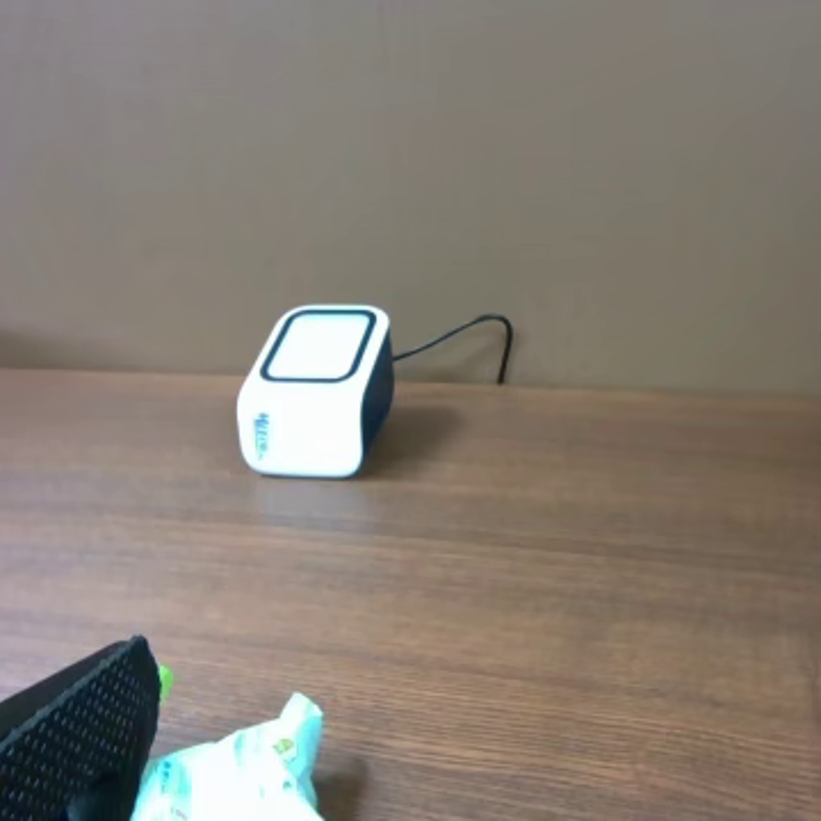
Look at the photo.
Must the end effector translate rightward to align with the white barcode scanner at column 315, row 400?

no

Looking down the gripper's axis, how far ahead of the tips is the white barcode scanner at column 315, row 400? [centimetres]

roughly 37.7 cm

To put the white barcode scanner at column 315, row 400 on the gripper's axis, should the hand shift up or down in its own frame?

down

